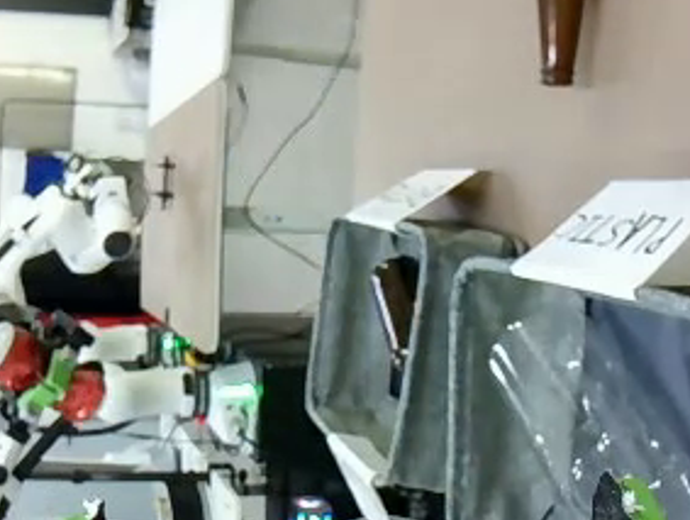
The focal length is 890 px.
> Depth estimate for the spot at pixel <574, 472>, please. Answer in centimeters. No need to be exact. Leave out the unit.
59
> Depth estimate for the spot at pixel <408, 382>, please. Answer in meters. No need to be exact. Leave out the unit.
0.66
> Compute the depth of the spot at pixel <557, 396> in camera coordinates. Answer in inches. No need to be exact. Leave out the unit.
23
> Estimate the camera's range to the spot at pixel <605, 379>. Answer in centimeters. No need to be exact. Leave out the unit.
56
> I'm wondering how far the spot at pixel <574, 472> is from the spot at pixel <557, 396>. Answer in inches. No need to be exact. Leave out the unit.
2
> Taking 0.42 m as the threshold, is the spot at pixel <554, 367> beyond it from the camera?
yes
